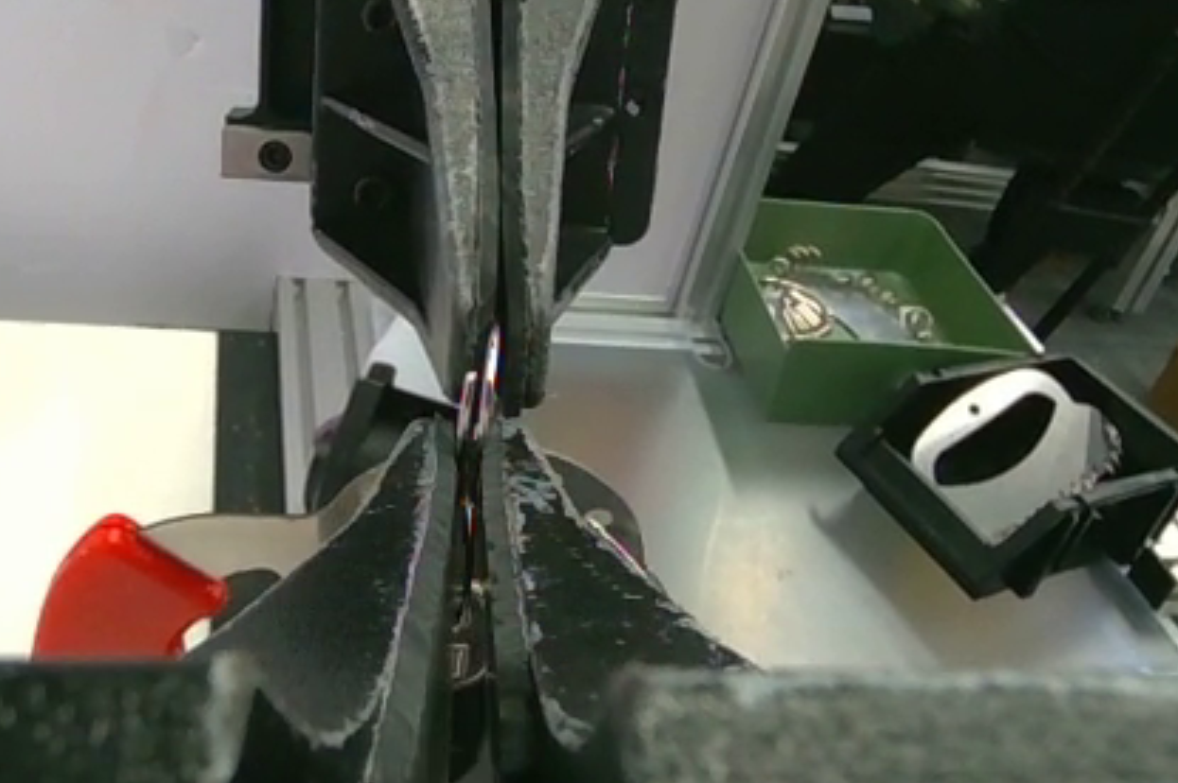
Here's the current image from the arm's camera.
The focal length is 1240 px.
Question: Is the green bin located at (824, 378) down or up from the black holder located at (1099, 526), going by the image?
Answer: up

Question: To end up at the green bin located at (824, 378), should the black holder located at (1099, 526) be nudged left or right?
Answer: left

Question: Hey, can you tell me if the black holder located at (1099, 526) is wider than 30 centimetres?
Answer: no

